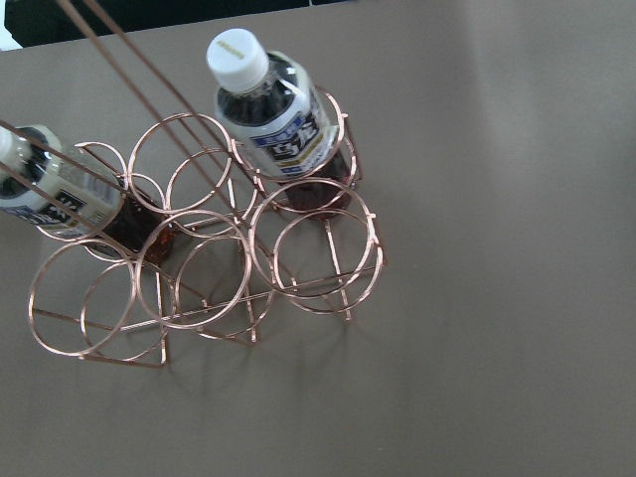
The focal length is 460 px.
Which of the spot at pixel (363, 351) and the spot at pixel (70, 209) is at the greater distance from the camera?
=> the spot at pixel (363, 351)
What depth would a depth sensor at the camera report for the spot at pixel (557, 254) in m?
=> ~0.394 metres
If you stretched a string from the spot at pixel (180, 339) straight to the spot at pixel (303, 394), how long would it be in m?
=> ~0.129 metres
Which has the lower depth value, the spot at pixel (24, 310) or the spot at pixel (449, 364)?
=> the spot at pixel (449, 364)
